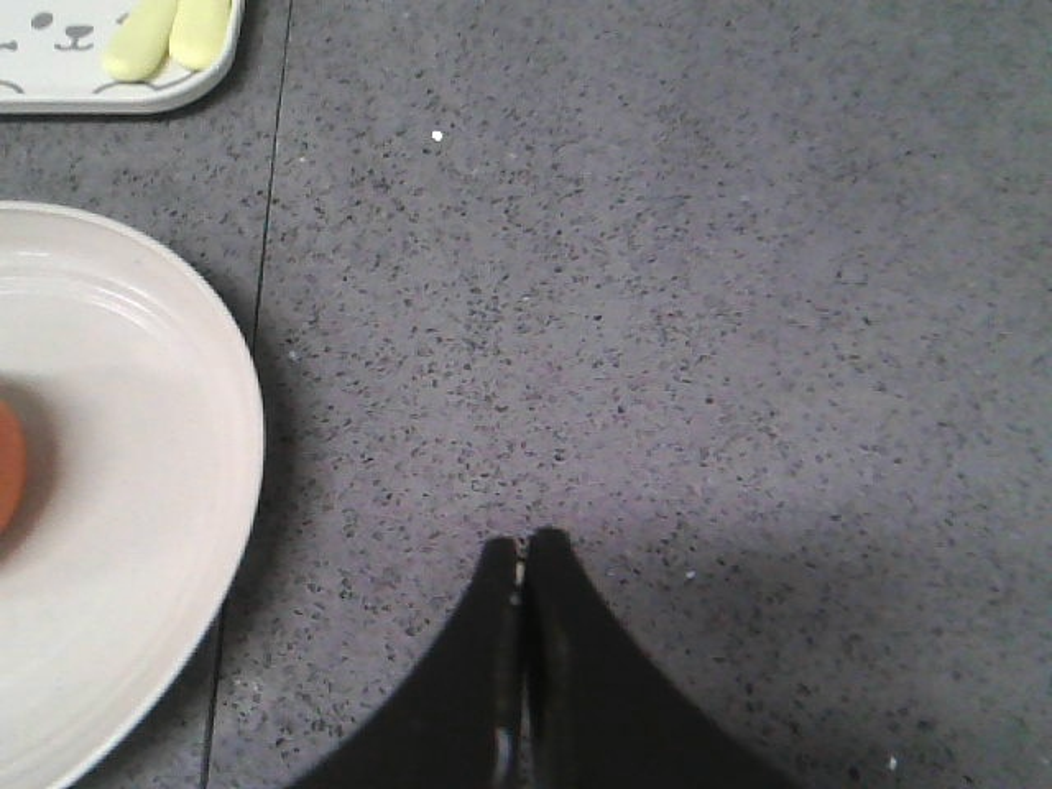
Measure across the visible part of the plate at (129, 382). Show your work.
True size ≈ 15.4 cm
Edge pixels: (131, 230), (131, 729)
Apparent size = 729 − 230 = 499 px
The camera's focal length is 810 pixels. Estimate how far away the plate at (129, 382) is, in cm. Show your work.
Distance = focal length × true size ÷ apparent size = 810 × 15.4 ÷ 499 = 25.0 cm
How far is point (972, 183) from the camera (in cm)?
32.1
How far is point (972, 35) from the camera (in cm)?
36.1
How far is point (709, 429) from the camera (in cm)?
27.1
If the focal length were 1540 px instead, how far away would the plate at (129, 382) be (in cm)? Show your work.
Distance = focal length × true size ÷ apparent size = 1540 × 15.4 ÷ 499 = 47.5 cm
